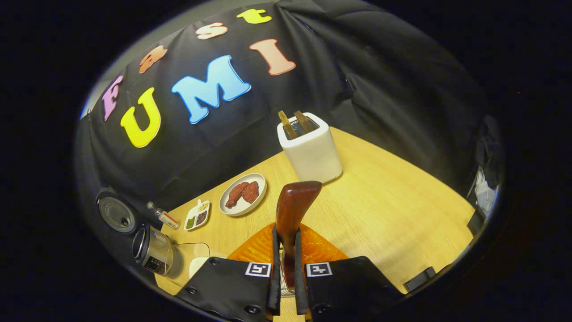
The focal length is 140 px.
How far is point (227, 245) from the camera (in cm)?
33.3
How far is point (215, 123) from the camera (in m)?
0.64
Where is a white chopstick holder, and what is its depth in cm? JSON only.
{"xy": [311, 149], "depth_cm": 30.8}
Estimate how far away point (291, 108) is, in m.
0.72
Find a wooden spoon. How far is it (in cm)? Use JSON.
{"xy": [293, 214], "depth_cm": 10.2}
